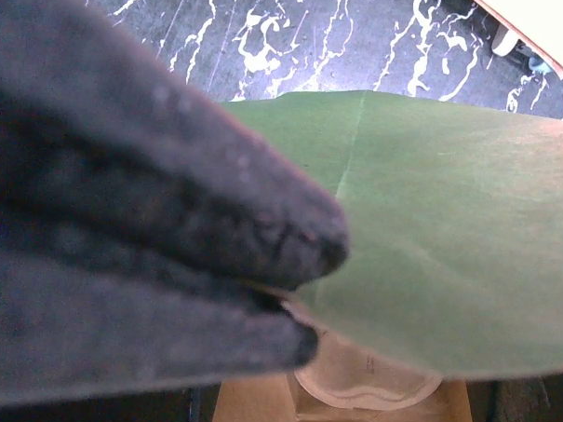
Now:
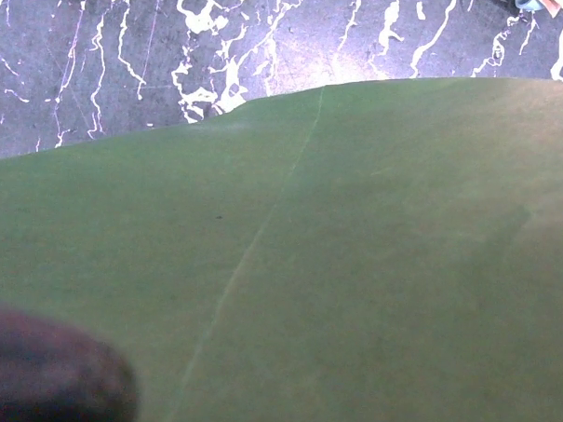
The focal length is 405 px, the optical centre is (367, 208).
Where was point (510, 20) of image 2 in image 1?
[523, 79]
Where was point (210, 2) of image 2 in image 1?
[267, 47]
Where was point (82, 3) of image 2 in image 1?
[161, 41]
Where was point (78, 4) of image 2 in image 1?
[158, 42]
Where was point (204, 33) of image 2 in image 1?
[258, 72]
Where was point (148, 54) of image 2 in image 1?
[209, 86]
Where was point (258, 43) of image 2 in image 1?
[303, 83]
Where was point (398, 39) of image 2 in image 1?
[424, 89]
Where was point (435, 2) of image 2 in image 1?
[459, 59]
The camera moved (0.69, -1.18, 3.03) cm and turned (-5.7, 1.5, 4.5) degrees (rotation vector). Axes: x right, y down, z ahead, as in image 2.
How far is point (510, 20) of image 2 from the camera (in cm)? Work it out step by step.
In image 1: (523, 79)
Lens distortion: small
Without the rotation = (523, 79) rotated by (5.7, -1.5, -4.5) degrees = (504, 23)
Disparity in x = 504 - 510 = -6 px, too small to triangulate
Depth by eye ≈ 28.0 cm
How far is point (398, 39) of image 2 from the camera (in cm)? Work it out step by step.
In image 1: (424, 89)
Lens distortion: small
Without the rotation = (424, 89) rotated by (5.7, -1.5, -4.5) degrees = (404, 40)
Disparity in x = 404 - 398 = 6 px, too small to triangulate
Depth by eye ≈ 27.1 cm
